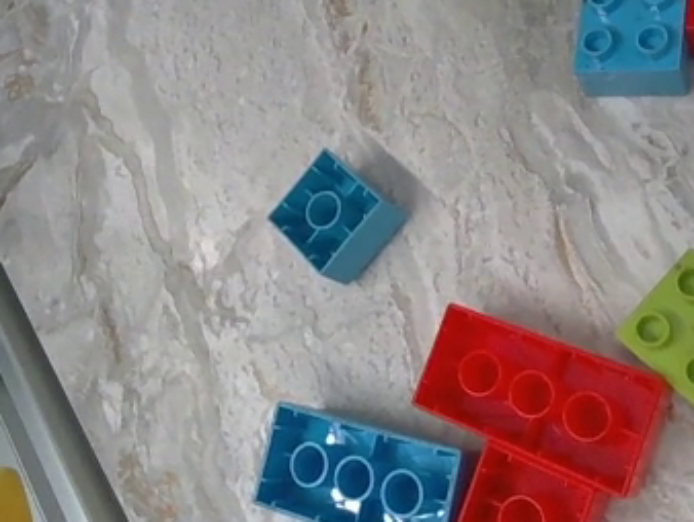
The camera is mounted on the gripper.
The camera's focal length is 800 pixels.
Tell me the distance from the viewpoint to the spot at (491,81). Answer in a sentence.
From the lens, the spot at (491,81) is about 10.8 inches away.
For the spot at (319,72) and the spot at (393,490), whose distance to the camera is larger? Answer in a sentence.
Of the two, the spot at (319,72) and the spot at (393,490), the farther is the spot at (319,72).
I'm wondering how far the spot at (44,66) is from the spot at (393,490). Answer in a sentence.
Going straight from the spot at (393,490) to the spot at (44,66) covers 11.1 inches.
What distance separates the spot at (44,66) from the camera? Tell me briefly.
The spot at (44,66) is at a depth of 15.7 inches.
Please report the distance between the lens and the spot at (432,15). Answer in a sentence.
In this image, the depth of the spot at (432,15) is roughly 11.5 inches.
What is the Euclidean distance between the spot at (313,455) and the spot at (319,72)? Answer in a sentence.
From the spot at (313,455) to the spot at (319,72) it is 5.7 inches.
